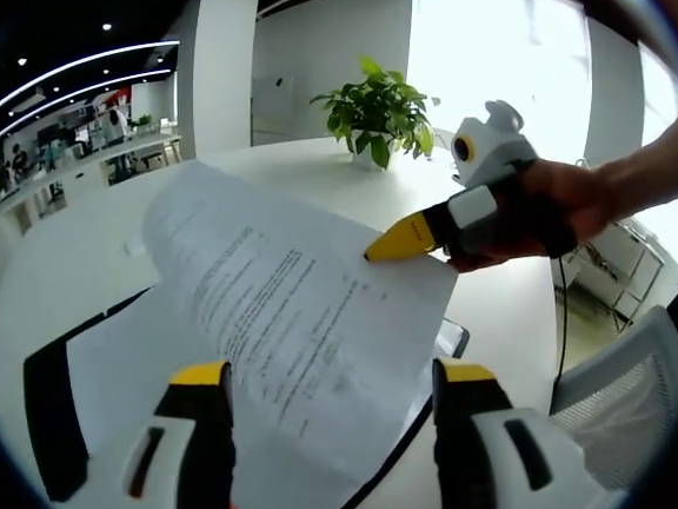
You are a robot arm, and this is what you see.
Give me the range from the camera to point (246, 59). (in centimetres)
201.9cm

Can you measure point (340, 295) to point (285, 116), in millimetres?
3292mm

